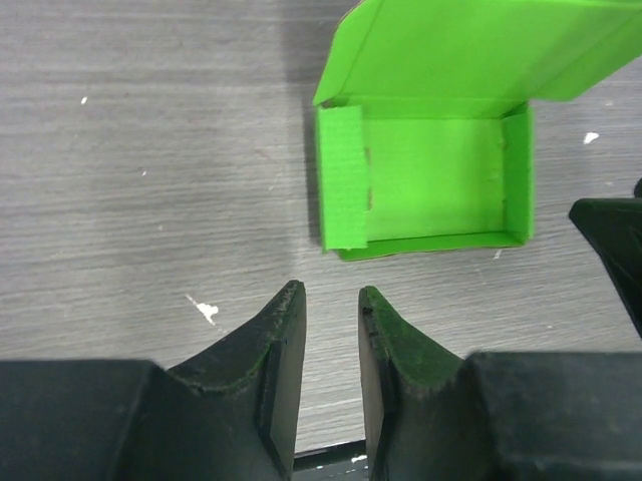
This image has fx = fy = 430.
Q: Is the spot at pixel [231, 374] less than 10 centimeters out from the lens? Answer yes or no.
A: Yes
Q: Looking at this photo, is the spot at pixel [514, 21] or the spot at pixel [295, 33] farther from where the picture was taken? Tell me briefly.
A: It would be the spot at pixel [295, 33].
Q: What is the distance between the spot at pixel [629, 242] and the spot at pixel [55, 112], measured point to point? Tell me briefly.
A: I get 28 centimeters.
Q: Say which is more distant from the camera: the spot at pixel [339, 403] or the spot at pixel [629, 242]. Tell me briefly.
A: I'd go with the spot at pixel [339, 403].
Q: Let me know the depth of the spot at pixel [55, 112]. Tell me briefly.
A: I'd estimate 22 centimeters.
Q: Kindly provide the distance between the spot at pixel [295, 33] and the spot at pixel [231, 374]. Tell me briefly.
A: About 22 centimeters.
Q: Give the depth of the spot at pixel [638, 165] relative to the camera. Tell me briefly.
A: 31 centimeters.
